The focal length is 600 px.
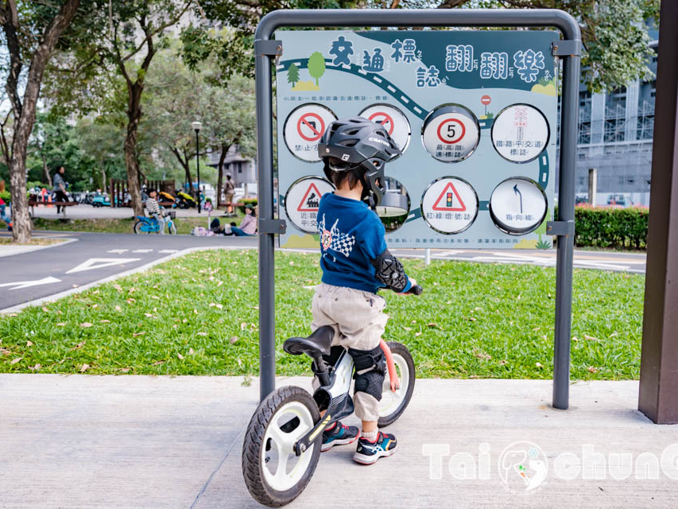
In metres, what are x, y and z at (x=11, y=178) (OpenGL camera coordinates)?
(-7.85, 1.82, -14.49)

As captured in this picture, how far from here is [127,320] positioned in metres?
6.10

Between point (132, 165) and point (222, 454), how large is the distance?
20104 mm

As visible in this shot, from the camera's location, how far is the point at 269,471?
8.95ft

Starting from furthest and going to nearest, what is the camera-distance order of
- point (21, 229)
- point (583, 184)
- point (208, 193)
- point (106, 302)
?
1. point (208, 193)
2. point (583, 184)
3. point (21, 229)
4. point (106, 302)

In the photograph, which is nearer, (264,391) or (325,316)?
(325,316)

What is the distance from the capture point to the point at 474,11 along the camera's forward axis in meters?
3.47

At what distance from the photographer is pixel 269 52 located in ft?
11.9

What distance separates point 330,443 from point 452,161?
1842 millimetres

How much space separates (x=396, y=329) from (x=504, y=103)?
2.77 m

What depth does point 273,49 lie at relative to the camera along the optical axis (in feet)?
11.9

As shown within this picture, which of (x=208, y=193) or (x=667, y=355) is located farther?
(x=208, y=193)

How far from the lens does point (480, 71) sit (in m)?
3.68

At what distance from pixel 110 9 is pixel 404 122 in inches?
544

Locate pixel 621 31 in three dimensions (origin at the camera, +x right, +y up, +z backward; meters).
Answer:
(6.00, 4.74, -12.87)

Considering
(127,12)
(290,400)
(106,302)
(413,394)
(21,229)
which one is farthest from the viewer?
(127,12)

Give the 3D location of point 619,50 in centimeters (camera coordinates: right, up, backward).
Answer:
(597, 434, -1289)

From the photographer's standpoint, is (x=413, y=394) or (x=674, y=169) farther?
(x=413, y=394)

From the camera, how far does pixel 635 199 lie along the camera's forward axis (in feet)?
138

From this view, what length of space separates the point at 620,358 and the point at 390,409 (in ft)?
7.83

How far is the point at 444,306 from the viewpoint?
6852 mm

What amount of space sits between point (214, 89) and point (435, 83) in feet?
97.6

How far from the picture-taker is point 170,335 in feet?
18.2
